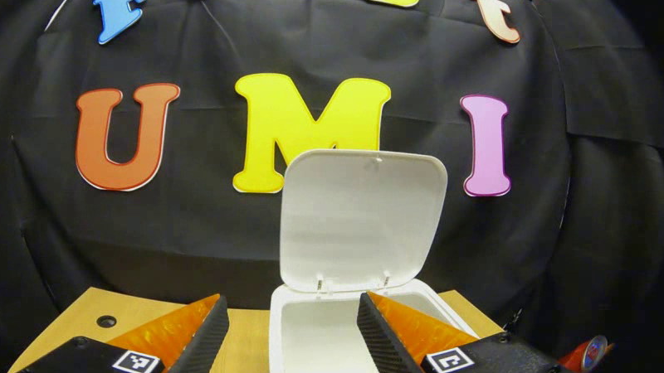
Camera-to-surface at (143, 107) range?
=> Around 0.401 meters.
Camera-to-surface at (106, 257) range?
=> Around 0.428 meters.
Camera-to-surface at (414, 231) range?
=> Around 0.312 meters.
